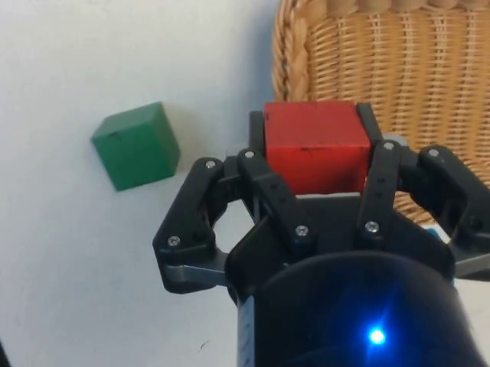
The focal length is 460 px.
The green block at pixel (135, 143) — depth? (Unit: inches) About 14.0 inches.
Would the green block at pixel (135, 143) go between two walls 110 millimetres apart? Yes.
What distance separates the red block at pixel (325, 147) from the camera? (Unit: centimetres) About 18.6 centimetres.
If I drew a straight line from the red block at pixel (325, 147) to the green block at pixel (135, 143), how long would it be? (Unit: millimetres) About 206 millimetres.
